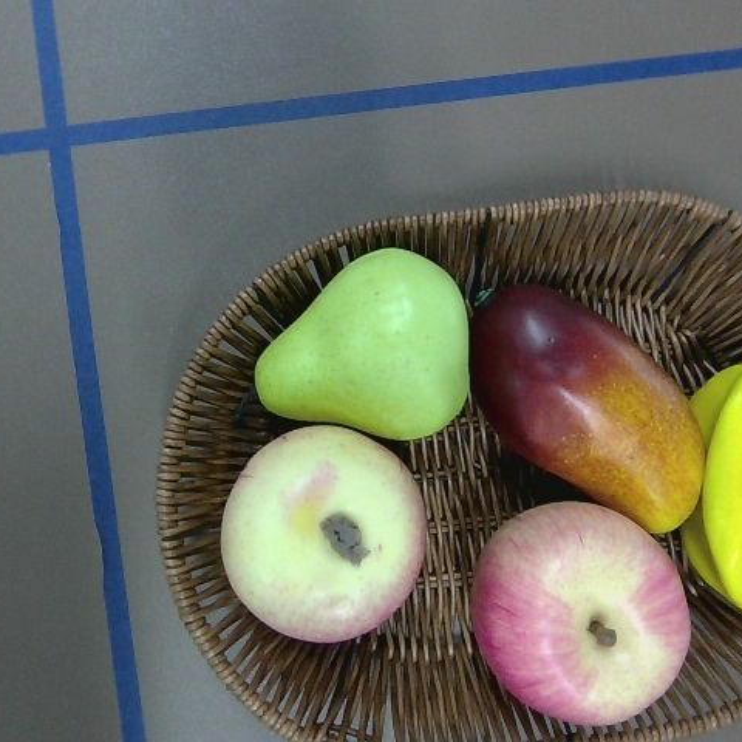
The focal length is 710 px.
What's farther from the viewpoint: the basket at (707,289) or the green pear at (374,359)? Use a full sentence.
Of the basket at (707,289) and the green pear at (374,359), the one farther from the camera is the basket.
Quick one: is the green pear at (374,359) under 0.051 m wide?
no
